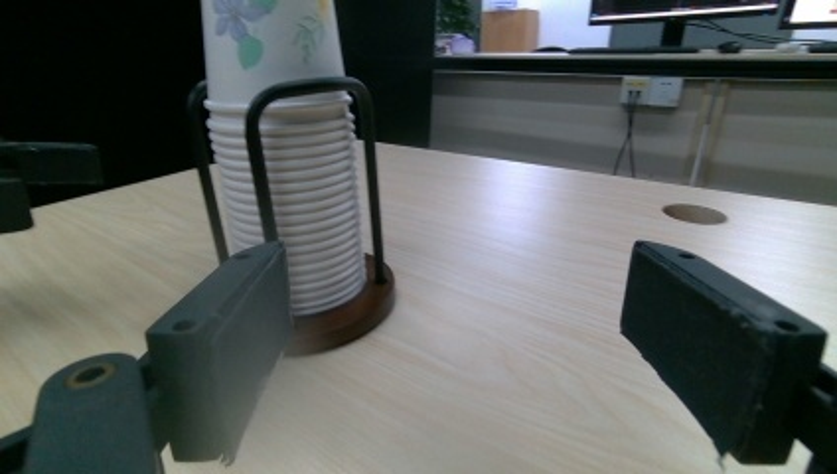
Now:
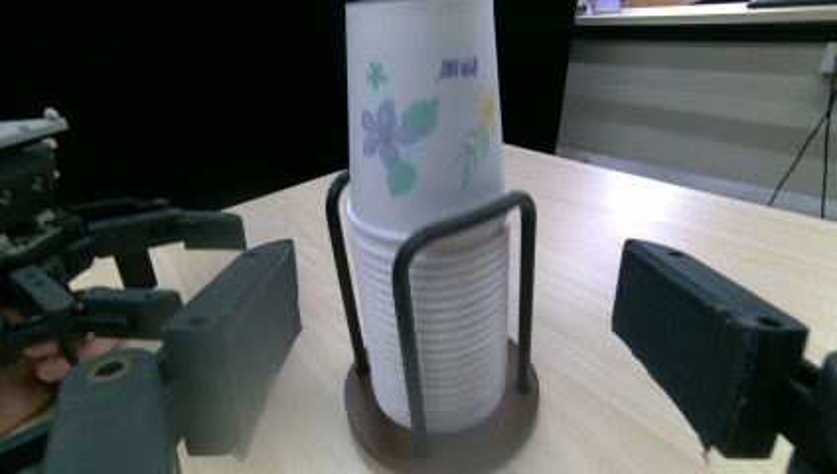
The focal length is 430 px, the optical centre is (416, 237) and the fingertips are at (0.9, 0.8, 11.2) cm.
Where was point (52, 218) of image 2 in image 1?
out of view
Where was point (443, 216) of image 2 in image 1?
[288, 80]
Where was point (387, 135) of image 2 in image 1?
[236, 13]
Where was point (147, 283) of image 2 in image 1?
out of view
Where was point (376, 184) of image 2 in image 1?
[228, 61]
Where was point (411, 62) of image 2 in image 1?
out of view
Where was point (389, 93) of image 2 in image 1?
out of view
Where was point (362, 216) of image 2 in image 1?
[216, 97]
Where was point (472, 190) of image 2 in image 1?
[313, 67]
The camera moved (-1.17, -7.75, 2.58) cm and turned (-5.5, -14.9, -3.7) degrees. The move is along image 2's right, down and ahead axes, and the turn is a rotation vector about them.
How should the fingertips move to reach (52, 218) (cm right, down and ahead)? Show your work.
Same point in image 1: out of view, so can't triangulate
Estimated depth ≈ 23.2 cm
Right of the camera ≈ -19.9 cm
Down from the camera ≈ -1.1 cm
From the fingertips = (right, down, depth) − fingertips = (-19.9, -1.1, 23.2) − (0.9, 0.8, 11.2) = (-20.8, -1.9, 12.0) cm
Would closing now pinch that exact spot? no
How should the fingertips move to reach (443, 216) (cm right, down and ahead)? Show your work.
Same point in image 1: (288, 80)
Lens distortion: small
With the camera's turn undone = (288, 80) rotated by (5.5, 14.9, 3.7) degrees = (412, 34)
Disparity in y = 34 − 216 = -182 px
Pixels from centre = 34 − 237 = -203 px
Depth = (focal length × move down − pixels from centre × move ahead) ÷ disparity = (430 × (-7.75) − (-203) × 2.58) ÷ (-182) = (-3332.5 − (-523.74)) ÷ (-182) = -2808.76 ÷ (-182) = 15.4 cm
Right of the camera = (x − centre x) × depth ÷ focal length = (443 − 416) × 15.4 ÷ 430 = 1.0 cm
Down from the camera = (y − centre y) × depth ÷ focal length = (216 − 237) × 15.4 ÷ 430 = -0.8 cm
From the fingertips = (right, down, depth) − fingertips = (1.0, -0.8, 15.4) − (0.9, 0.8, 11.2) = (0.1, -1.6, 4.2) cm
Would closing now pinch that exact spot? no
